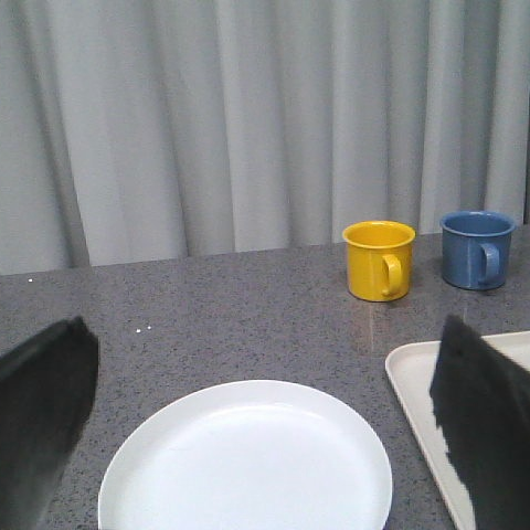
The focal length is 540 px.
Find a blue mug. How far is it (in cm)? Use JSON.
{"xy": [476, 236], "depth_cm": 55.9}
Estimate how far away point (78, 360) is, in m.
0.105
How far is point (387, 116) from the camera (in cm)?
69.8
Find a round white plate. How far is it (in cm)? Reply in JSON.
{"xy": [242, 455], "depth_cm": 39.4}
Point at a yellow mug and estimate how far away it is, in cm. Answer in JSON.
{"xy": [372, 276], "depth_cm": 56.7}
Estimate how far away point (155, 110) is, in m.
0.663
